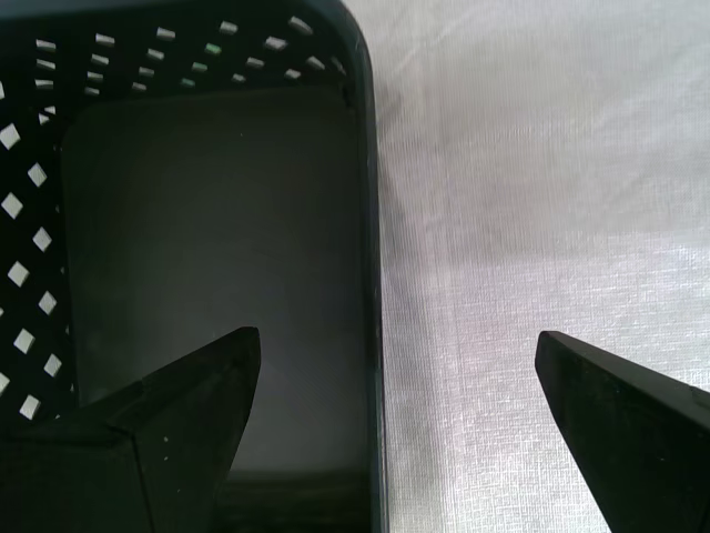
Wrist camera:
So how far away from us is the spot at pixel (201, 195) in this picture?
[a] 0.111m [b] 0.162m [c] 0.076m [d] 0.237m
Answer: b
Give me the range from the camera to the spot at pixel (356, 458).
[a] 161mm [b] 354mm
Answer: a
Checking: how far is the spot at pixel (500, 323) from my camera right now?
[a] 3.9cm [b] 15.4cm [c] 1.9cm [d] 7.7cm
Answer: b
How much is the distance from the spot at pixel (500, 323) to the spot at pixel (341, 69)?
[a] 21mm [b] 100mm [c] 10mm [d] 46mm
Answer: b
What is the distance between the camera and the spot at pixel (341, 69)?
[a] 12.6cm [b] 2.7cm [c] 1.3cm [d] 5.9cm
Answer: a
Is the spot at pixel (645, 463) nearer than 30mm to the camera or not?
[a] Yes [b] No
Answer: b
